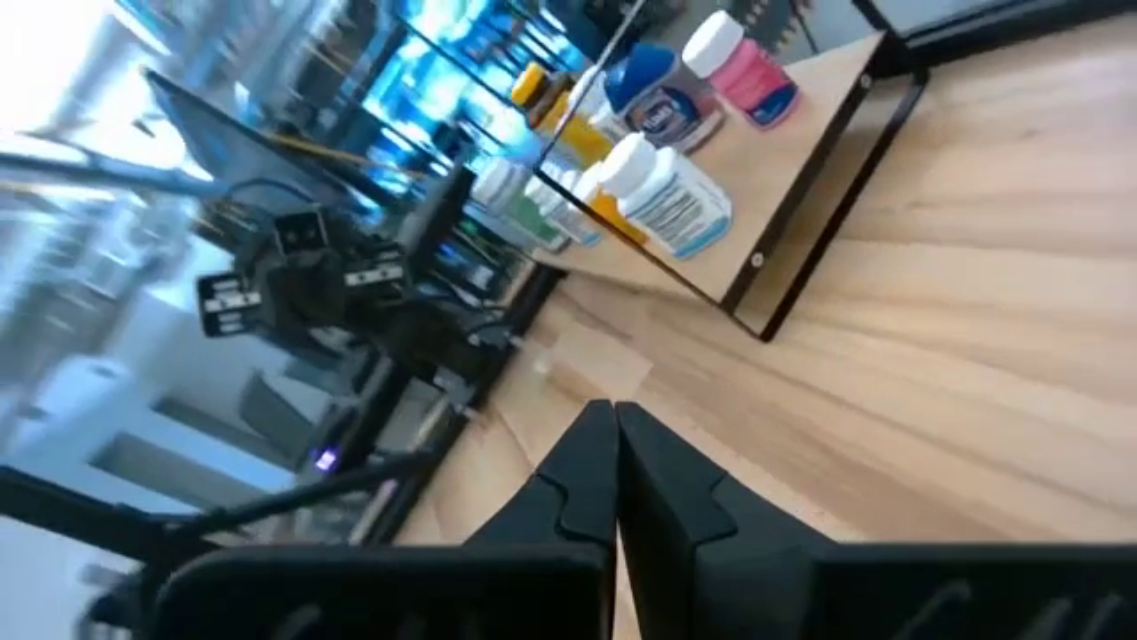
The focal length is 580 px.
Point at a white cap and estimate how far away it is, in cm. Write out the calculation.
Pixel: (626, 169)
Endpoints: (604, 189), (650, 144)
Size in pixels = sqrt((650 - 604)**2 + (189 - 144)**2) = 64 px
Real size ~ 4.0 cm
Depth = focal length * real size / size in pixels = 580 * 4.0 / 64 = 36.2 cm
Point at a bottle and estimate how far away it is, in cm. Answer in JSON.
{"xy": [723, 56], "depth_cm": 37.1}
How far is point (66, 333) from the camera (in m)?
3.588
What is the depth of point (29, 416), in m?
3.480
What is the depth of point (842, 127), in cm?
35.4
